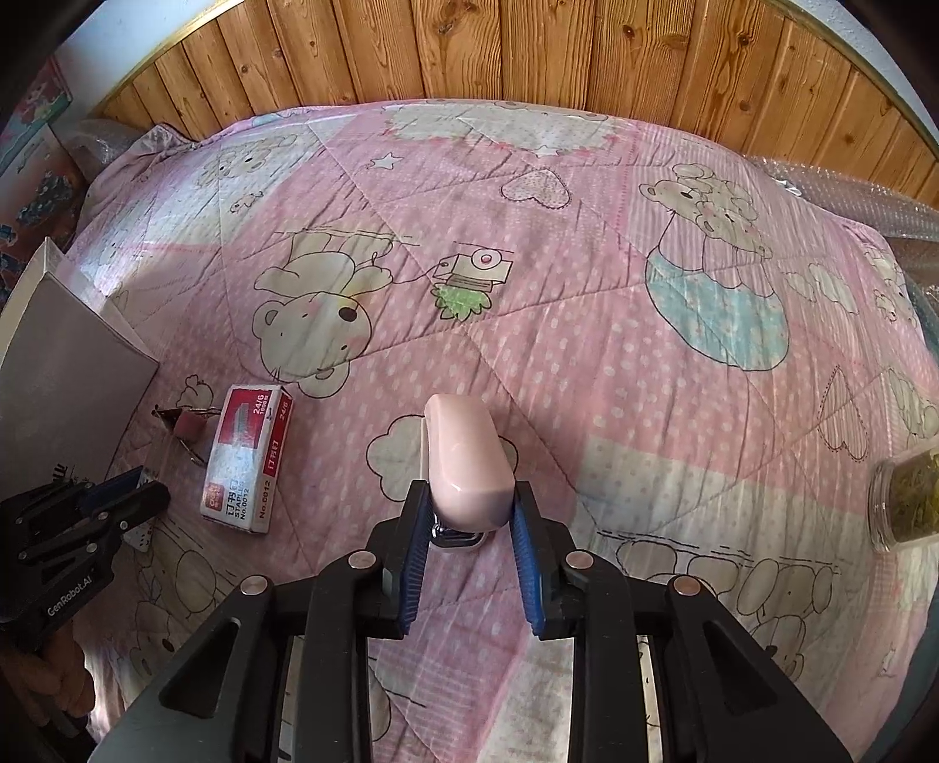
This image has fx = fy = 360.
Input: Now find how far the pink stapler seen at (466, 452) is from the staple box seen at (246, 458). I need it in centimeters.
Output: The pink stapler lies at a distance from the staple box of about 9.9 centimetres.
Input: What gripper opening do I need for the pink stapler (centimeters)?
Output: The real width of the pink stapler is roughly 2.7 centimetres.
